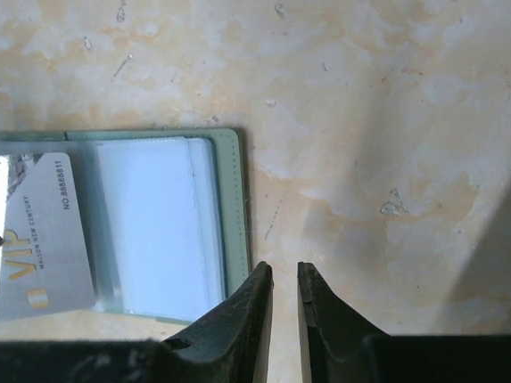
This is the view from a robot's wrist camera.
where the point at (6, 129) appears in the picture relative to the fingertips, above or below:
above
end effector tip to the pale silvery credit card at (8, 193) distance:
141 millimeters
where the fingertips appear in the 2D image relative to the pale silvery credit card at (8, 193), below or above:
below
